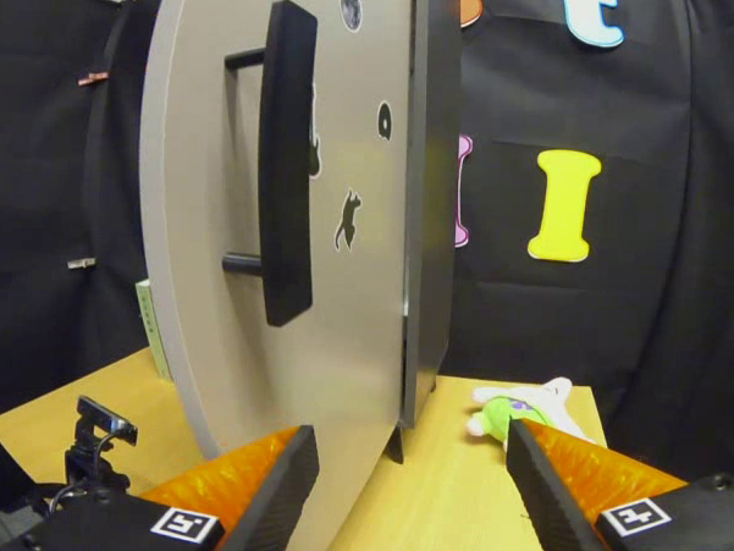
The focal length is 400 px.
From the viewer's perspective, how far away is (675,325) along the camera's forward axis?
2.422 ft

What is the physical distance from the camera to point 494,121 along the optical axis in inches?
30.87

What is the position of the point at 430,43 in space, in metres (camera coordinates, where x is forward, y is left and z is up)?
(0.376, -0.068, 0.305)

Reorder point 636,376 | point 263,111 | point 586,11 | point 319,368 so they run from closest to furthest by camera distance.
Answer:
point 263,111 < point 319,368 < point 586,11 < point 636,376

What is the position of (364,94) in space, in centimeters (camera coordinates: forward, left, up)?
(27.1, 0.4, 15.7)

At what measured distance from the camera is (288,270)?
0.495ft

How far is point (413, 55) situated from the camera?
0.368m

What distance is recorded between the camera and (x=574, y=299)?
86.7 cm

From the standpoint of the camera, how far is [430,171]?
17.21 inches

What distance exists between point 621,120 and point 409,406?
825 millimetres

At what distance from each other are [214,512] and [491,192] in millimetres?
870

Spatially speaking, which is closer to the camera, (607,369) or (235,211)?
(235,211)

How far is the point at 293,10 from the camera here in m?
0.117

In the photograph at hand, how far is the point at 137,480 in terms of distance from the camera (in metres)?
0.472

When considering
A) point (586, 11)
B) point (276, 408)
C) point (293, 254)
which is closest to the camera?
point (293, 254)

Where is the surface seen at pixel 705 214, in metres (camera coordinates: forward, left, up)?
(0.637, -0.767, 0.144)

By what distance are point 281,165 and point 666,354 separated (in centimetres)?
104.7

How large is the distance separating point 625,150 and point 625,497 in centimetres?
92.2

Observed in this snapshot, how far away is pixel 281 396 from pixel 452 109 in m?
0.522

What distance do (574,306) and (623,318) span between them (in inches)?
5.92

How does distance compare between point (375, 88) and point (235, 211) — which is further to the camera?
point (375, 88)

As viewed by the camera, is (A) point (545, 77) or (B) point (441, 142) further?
(A) point (545, 77)

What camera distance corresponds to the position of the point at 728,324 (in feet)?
1.838
